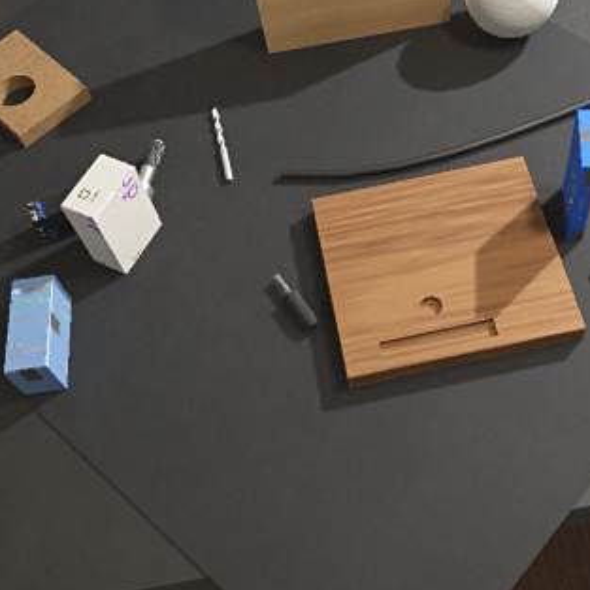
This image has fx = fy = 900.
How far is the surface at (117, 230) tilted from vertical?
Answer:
0°
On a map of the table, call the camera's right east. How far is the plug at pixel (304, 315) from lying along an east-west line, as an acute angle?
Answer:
58°
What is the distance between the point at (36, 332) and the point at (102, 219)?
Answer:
7.7 cm
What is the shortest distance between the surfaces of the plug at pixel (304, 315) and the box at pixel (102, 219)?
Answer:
9.2 cm
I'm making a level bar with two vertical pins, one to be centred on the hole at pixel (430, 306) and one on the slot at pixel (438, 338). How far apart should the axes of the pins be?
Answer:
2.2 cm
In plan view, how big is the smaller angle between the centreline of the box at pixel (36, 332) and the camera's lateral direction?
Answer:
85°
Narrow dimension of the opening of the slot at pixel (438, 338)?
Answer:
1.2 cm
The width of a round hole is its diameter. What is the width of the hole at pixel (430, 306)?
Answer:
1.4 cm
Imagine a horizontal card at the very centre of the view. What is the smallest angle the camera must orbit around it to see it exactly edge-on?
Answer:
59°
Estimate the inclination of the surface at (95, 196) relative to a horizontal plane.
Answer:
1°
